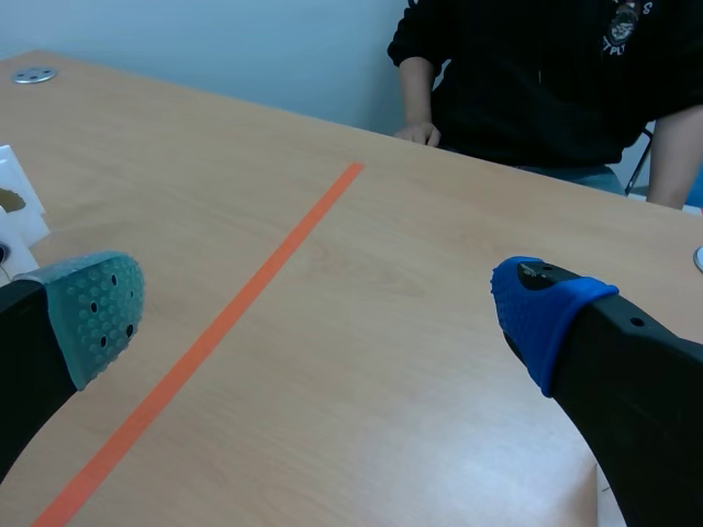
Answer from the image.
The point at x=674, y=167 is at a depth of 728 millimetres.
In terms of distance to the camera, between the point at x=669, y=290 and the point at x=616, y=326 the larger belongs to the point at x=669, y=290.
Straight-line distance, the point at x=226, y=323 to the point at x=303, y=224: 161 millimetres.
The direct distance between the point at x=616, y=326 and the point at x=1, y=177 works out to 580 millimetres.
